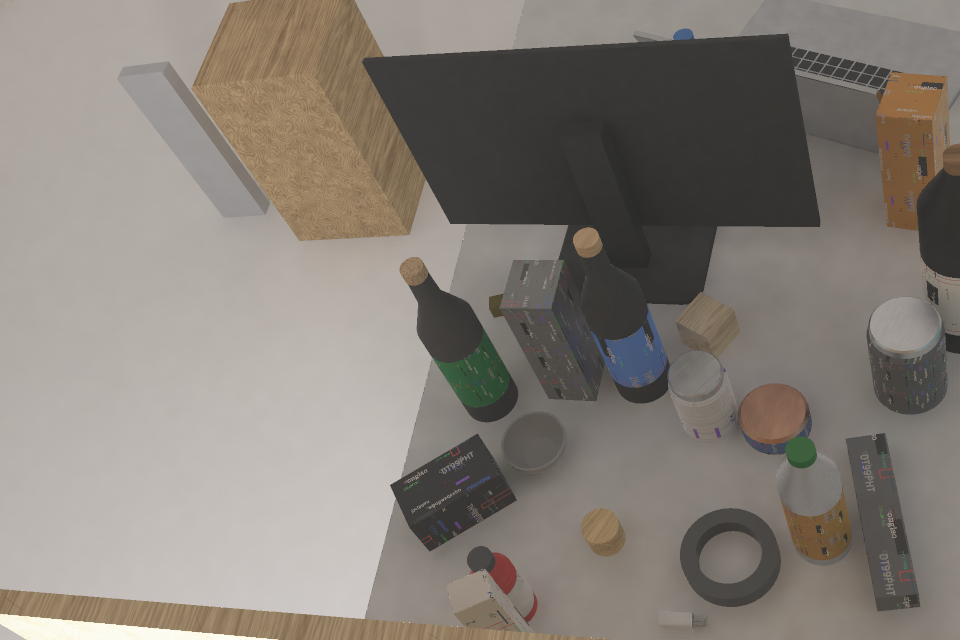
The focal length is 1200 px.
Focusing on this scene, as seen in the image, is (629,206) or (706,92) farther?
(629,206)

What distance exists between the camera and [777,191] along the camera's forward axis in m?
1.50

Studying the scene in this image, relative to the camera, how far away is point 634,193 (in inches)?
62.36

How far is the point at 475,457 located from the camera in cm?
150.9

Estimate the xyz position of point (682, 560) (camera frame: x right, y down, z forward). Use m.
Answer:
(0.235, 0.279, 1.391)

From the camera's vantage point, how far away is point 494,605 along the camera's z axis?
4.166 ft

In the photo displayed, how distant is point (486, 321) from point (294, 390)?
131.8cm

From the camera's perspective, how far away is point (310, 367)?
9.750 feet

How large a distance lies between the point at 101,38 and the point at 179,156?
1.22 metres

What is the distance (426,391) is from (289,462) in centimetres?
121.7

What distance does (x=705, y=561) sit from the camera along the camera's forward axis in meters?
1.41

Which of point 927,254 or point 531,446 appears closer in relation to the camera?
point 927,254

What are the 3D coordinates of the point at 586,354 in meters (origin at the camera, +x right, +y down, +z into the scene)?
(0.137, 0.044, 1.543)

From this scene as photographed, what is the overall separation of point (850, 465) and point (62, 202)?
2931 mm

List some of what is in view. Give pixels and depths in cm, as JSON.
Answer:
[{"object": "monitor", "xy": [613, 145], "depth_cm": 151.5}]

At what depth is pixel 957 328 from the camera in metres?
1.41

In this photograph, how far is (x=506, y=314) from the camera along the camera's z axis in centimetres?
145.7

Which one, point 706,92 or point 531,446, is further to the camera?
point 531,446
